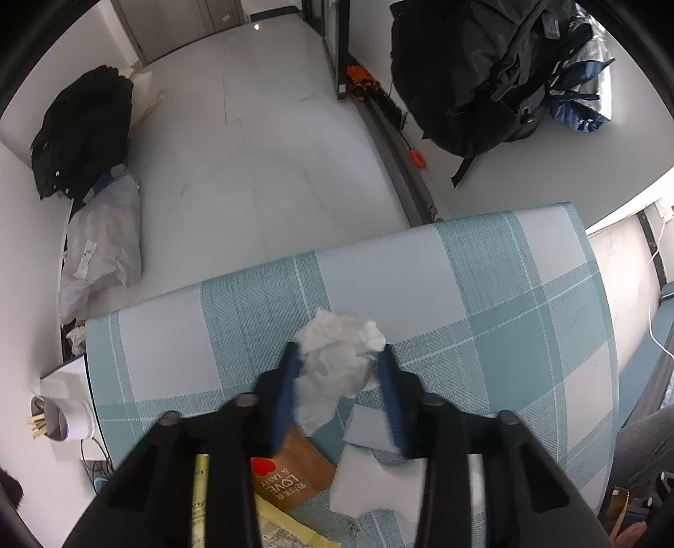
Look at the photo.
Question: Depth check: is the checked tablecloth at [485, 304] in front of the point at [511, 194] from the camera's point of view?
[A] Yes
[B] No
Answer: A

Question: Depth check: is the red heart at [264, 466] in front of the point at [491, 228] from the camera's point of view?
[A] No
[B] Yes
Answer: B

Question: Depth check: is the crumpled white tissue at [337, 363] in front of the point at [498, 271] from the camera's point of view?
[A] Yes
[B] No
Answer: A

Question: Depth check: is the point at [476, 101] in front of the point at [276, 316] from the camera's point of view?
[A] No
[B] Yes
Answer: A

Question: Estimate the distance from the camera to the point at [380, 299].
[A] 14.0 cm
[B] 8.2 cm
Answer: A

